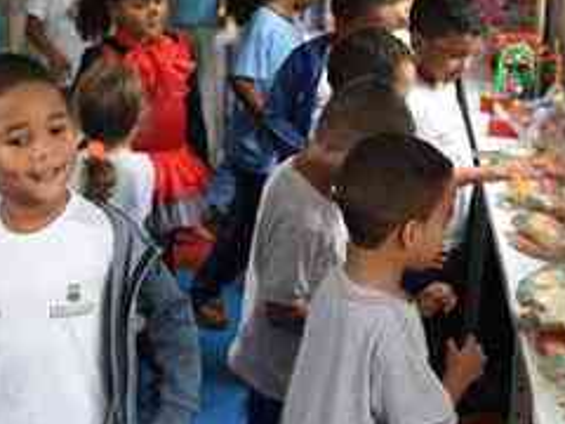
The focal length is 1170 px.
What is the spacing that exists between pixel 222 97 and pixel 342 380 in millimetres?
3981

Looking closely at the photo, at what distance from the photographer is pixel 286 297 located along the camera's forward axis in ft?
7.97

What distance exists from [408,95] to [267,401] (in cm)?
92

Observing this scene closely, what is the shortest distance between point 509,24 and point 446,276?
1.82 metres

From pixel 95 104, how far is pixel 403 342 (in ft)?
4.29

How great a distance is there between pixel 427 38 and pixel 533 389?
1363mm

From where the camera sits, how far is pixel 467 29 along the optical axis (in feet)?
10.3

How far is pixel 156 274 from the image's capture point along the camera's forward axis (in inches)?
86.1

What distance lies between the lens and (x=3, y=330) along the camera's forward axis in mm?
2114

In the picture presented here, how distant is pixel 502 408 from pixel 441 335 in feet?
0.92

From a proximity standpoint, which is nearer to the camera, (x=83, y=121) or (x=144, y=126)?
(x=83, y=121)

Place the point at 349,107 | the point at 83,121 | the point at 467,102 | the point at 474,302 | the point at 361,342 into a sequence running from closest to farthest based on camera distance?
the point at 361,342
the point at 349,107
the point at 83,121
the point at 474,302
the point at 467,102

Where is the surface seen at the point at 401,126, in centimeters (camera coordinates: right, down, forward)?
(24, -17, 235)

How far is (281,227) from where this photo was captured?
7.88 feet

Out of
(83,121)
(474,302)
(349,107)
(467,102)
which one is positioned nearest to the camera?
(349,107)

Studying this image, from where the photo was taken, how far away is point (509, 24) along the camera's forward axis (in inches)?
193

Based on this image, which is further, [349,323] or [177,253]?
[177,253]

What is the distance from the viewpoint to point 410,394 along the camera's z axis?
1945 millimetres

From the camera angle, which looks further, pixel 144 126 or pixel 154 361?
pixel 144 126

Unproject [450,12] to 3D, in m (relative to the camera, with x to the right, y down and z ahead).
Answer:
(0.45, -0.53, 3.14)

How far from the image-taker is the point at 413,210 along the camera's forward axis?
1.93 metres

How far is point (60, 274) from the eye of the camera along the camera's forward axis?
82.7 inches

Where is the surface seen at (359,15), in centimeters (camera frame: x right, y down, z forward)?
(22, -56, 335)
